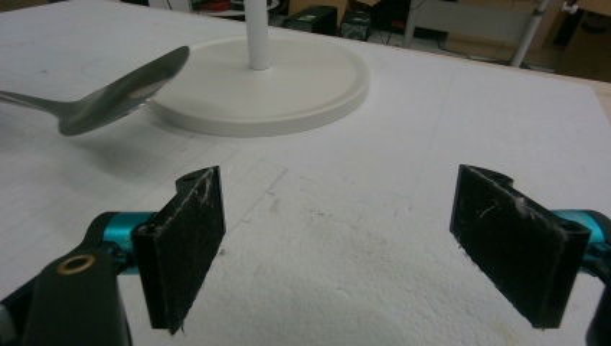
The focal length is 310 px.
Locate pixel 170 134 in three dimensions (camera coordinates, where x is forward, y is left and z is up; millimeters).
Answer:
(225, 96, 27)

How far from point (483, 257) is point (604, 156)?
0.201 m

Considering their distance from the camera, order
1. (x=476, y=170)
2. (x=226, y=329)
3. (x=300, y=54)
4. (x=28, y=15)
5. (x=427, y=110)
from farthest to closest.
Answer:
(x=28, y=15) > (x=300, y=54) > (x=427, y=110) > (x=226, y=329) > (x=476, y=170)

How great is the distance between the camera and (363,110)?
0.839 feet

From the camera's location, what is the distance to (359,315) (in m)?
0.125

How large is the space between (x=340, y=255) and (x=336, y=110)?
0.414 ft

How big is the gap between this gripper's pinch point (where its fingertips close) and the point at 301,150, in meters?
0.101

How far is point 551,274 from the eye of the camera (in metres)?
0.062

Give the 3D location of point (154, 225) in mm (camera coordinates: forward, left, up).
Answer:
(65, 31, -11)

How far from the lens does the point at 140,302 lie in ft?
0.409

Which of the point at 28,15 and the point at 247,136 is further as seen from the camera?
the point at 28,15

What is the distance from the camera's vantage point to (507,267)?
2.96 inches

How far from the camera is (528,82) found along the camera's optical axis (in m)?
0.304

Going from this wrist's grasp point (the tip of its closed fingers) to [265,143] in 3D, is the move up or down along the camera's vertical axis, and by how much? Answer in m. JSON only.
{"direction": "up", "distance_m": 0.027}

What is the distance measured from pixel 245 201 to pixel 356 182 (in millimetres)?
66

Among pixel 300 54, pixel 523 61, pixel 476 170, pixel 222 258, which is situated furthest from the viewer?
pixel 523 61

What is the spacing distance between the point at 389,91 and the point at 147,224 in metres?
0.258

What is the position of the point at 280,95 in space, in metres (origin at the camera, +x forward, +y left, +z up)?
(0.249, 0.020, 0.061)

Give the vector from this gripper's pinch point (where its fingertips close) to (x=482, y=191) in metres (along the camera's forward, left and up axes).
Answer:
(-0.028, -0.039, 0.002)

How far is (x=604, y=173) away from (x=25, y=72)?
49.0cm

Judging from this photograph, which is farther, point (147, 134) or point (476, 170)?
point (147, 134)

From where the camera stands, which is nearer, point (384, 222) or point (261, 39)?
point (384, 222)

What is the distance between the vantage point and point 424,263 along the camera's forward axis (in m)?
0.144

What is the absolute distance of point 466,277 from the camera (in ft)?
0.454

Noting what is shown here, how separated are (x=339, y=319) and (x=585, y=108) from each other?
28.7 cm

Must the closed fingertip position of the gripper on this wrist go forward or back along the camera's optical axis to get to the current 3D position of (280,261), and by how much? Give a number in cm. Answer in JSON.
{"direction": "forward", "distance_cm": 3.1}

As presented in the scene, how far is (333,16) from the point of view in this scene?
5.750ft
